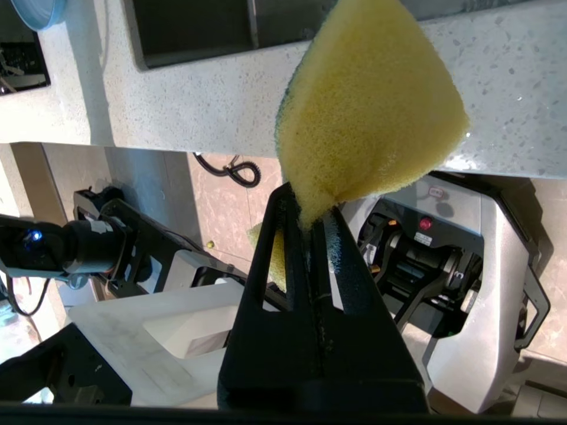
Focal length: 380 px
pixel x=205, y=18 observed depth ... 54.0 cm
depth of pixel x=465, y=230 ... 91.4 cm
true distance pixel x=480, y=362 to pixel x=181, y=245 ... 83.7 cm
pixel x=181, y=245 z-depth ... 57.7 cm
